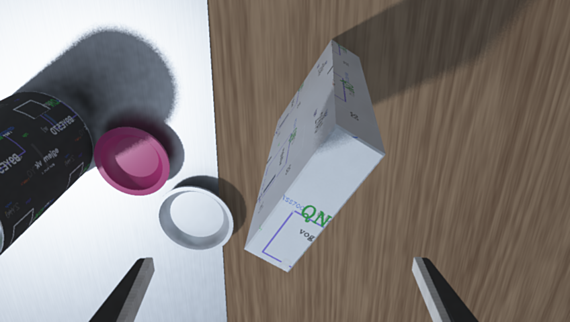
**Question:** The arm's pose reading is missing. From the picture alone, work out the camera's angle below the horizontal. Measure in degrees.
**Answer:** 63°

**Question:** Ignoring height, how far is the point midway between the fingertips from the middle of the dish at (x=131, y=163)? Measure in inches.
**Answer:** 5 inches

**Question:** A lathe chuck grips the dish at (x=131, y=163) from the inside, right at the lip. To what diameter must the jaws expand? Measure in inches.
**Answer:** 2 inches

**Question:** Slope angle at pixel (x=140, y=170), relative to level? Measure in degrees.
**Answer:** 0°

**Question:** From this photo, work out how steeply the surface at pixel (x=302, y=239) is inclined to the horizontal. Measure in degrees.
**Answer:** 0°

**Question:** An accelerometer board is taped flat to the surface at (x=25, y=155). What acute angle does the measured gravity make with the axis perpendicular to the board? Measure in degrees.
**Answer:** 90°

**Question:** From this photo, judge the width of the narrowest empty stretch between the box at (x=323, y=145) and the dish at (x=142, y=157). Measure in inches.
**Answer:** 3 inches

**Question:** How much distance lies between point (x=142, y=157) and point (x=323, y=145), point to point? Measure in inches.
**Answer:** 8 inches

